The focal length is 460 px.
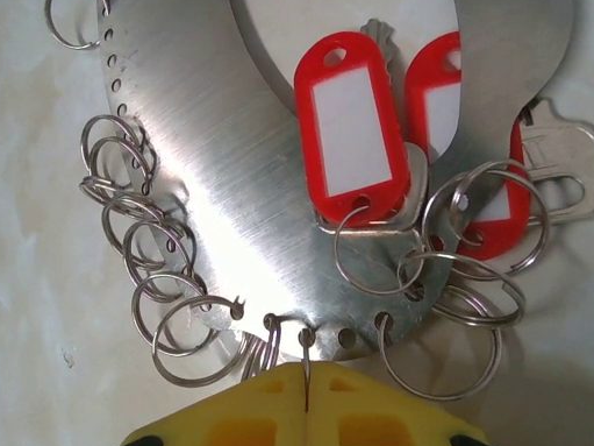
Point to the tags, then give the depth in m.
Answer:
[349,143], 0.099 m

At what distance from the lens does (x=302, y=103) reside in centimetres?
10.7

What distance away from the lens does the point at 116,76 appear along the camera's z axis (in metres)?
0.145

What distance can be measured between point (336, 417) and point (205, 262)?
63 millimetres

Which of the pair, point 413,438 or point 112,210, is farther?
point 112,210

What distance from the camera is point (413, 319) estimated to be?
0.307ft

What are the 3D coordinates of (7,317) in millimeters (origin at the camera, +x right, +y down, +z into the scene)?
(-99, 32, 158)

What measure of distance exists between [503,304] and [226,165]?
76 mm

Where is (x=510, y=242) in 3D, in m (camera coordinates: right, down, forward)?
(0.041, 0.004, 0.087)

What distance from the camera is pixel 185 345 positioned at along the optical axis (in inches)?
4.85

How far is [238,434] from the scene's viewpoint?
2.86 inches

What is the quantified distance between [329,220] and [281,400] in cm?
4.1

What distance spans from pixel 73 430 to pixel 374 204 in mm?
114

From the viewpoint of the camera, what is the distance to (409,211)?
93 millimetres

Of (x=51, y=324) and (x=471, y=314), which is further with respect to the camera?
(x=51, y=324)

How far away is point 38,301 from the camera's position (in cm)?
15.2

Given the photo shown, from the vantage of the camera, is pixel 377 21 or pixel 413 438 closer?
pixel 413 438

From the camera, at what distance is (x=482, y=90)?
0.313 ft
